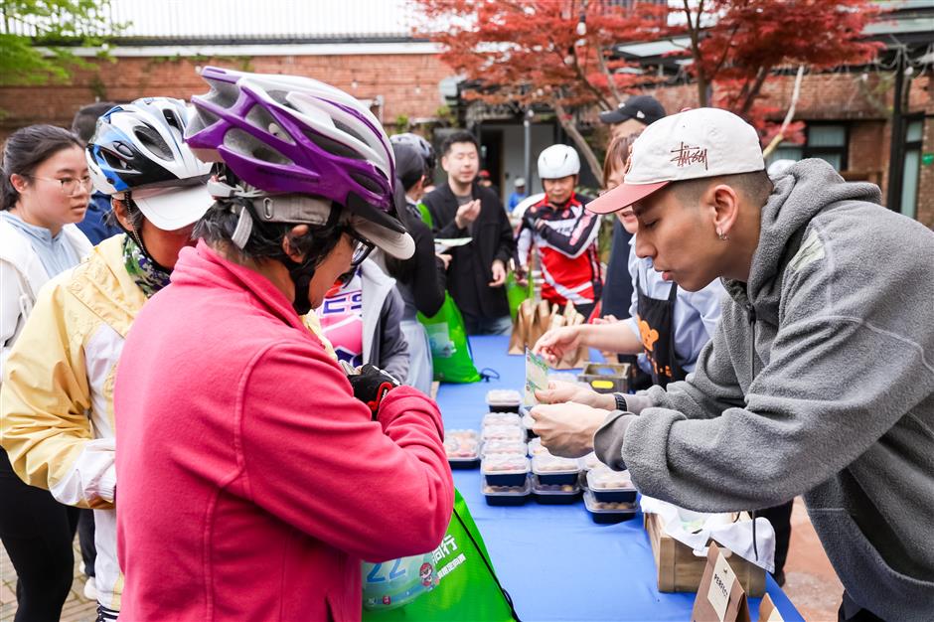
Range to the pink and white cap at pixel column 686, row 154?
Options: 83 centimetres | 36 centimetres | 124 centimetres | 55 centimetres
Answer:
124 centimetres
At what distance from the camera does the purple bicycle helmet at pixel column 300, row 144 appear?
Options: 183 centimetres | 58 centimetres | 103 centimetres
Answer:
103 centimetres
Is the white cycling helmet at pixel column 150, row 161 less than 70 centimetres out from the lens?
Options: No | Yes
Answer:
No
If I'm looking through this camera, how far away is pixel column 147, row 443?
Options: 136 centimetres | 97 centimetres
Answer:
97 centimetres
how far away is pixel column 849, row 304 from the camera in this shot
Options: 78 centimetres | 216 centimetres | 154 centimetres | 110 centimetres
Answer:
110 centimetres
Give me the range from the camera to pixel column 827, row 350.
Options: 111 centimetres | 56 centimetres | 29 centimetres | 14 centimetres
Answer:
111 centimetres
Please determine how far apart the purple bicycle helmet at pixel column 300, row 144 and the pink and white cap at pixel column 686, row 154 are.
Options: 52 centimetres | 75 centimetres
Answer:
52 centimetres
